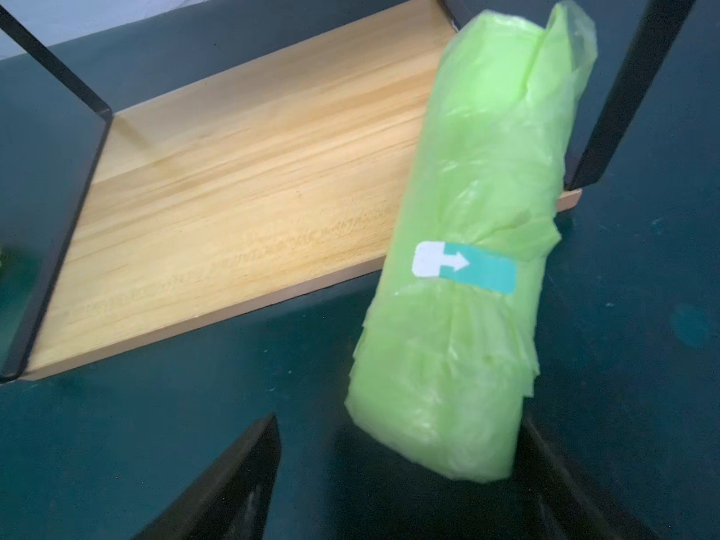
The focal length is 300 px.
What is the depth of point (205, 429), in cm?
13.3
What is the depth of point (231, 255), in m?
0.163
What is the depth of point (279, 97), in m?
0.218
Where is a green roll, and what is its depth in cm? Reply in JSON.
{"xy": [444, 372], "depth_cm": 7.6}
